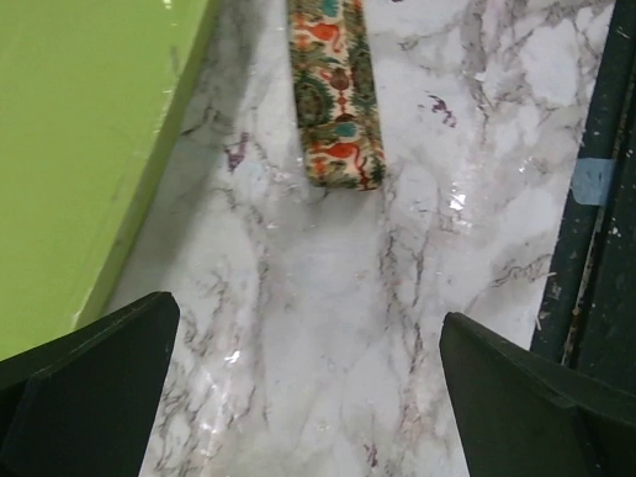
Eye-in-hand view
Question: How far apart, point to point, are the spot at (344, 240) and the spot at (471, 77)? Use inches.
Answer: approx. 5.3 inches

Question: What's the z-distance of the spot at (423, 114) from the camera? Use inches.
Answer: approx. 12.3 inches

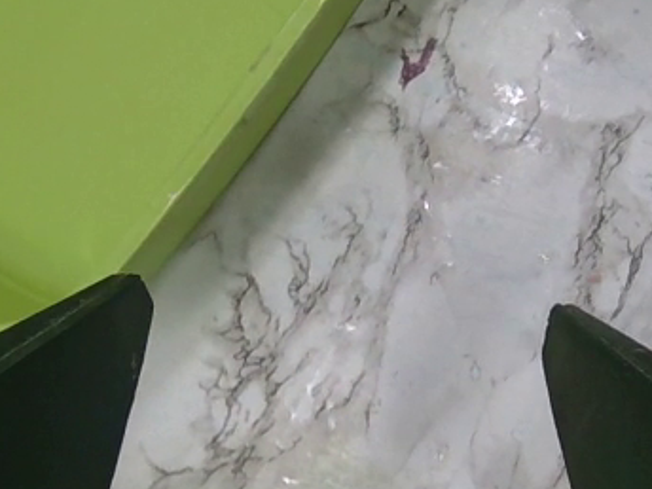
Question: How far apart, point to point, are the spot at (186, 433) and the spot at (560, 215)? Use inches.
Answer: approx. 7.6 inches

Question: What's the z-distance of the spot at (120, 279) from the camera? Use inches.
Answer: approx. 5.6 inches

